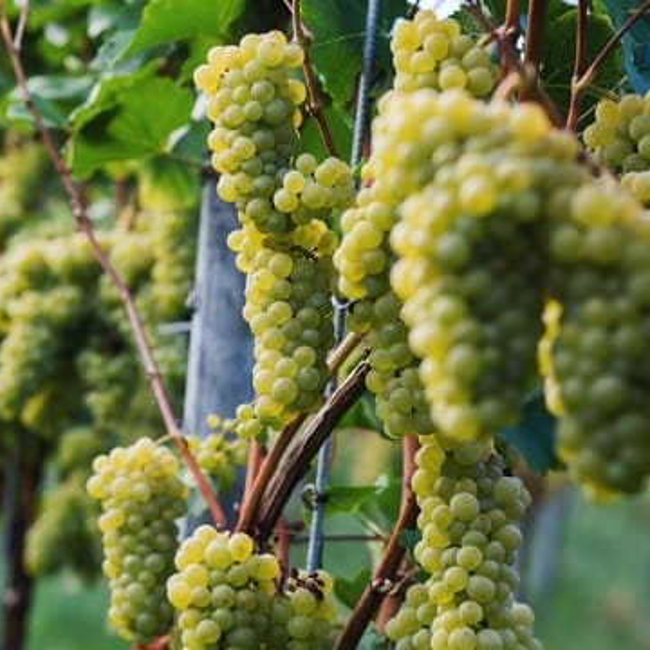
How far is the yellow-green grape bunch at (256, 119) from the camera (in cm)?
79.7
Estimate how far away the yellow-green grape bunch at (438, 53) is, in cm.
68.9
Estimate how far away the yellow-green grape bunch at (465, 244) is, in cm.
52.7
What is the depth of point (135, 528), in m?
1.036
